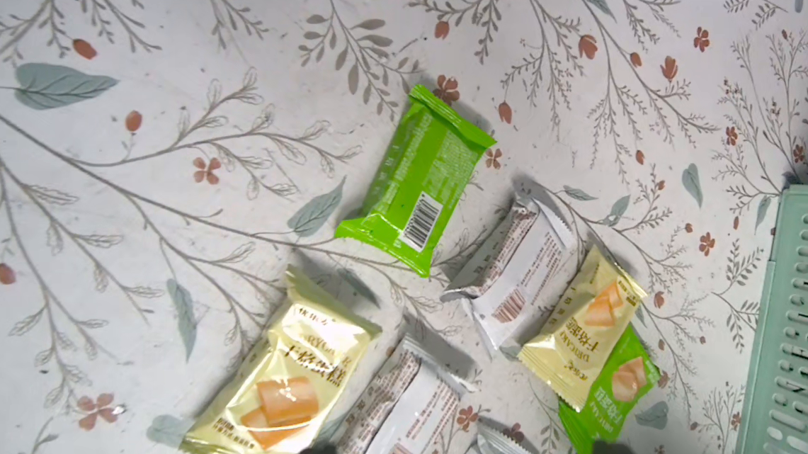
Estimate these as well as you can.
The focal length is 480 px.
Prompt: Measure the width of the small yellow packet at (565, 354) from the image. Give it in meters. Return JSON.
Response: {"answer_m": 0.042}

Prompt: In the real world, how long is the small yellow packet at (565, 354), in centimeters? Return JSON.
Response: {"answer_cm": 8.2}

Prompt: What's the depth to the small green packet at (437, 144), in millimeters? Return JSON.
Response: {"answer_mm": 247}

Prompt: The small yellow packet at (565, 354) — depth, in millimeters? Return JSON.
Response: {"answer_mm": 283}

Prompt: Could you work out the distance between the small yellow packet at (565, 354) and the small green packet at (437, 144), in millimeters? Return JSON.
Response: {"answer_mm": 140}

